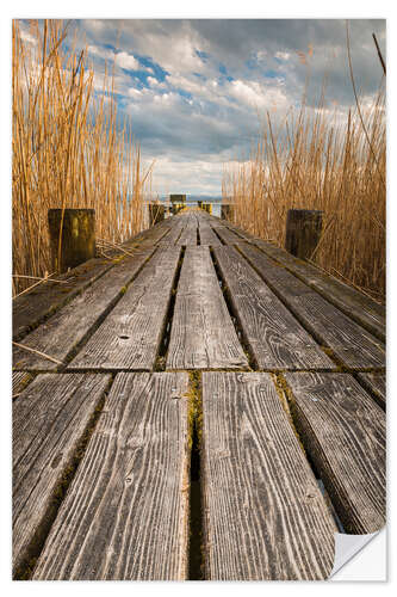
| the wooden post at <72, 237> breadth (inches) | 7.5 |
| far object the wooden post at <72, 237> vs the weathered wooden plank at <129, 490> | wooden post |
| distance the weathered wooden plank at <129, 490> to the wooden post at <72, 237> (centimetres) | 131.6 |
